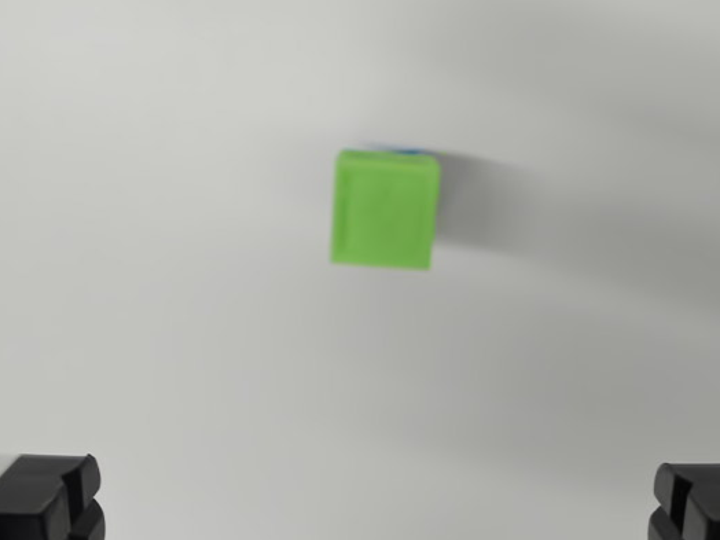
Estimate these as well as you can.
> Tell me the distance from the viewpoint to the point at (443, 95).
around 44.6 centimeters
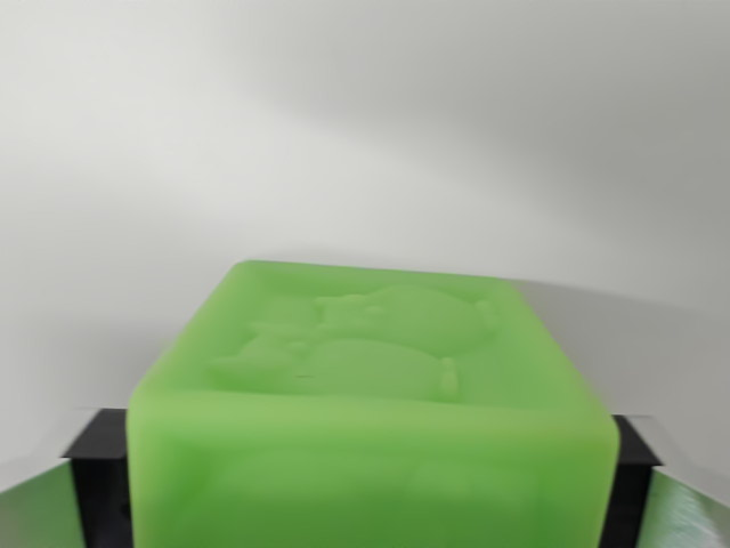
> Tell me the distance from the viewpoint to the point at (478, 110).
around 10.0 centimeters
